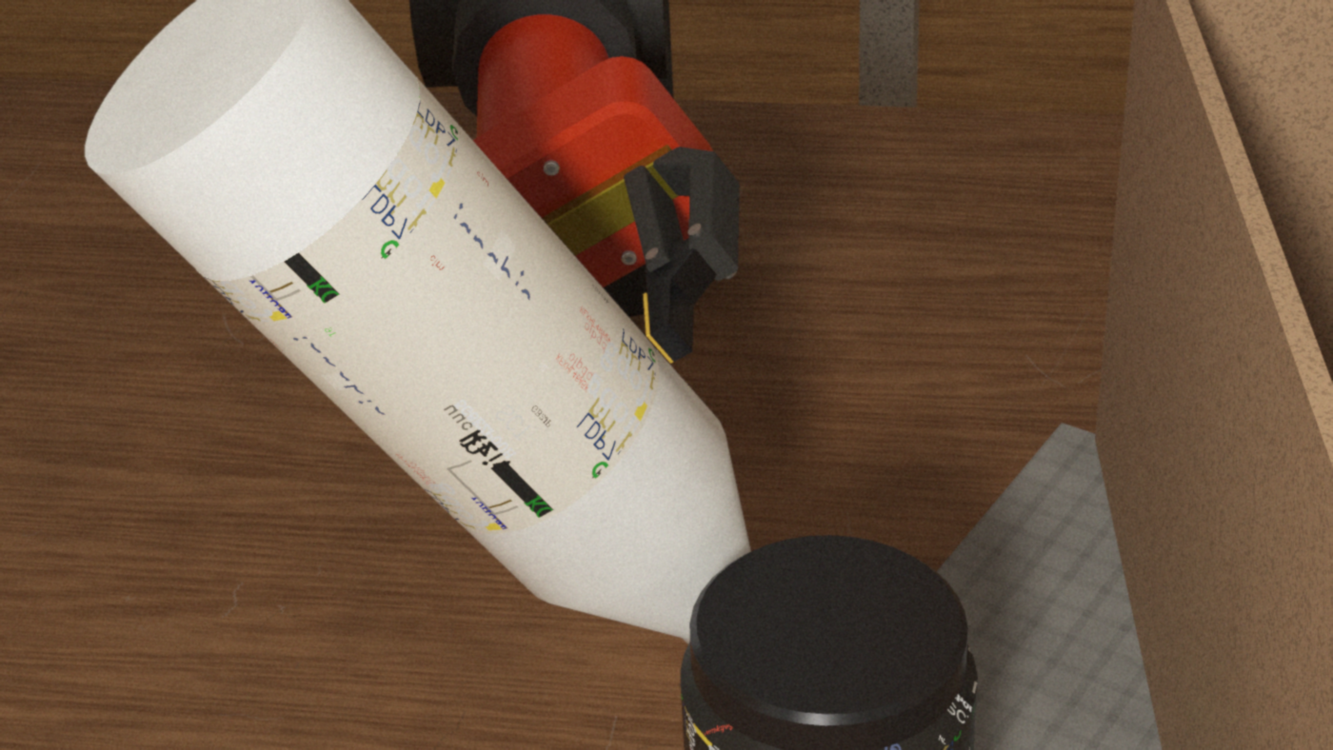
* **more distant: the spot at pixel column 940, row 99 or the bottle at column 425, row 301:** The spot at pixel column 940, row 99.
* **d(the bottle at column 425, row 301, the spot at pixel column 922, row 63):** 225.1 centimeters.
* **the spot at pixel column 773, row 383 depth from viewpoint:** 90.5 centimeters.
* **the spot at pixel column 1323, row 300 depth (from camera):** 81.3 centimeters.
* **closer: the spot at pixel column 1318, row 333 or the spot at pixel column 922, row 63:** The spot at pixel column 1318, row 333.
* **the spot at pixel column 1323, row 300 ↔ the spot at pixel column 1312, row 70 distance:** 9.9 centimeters.
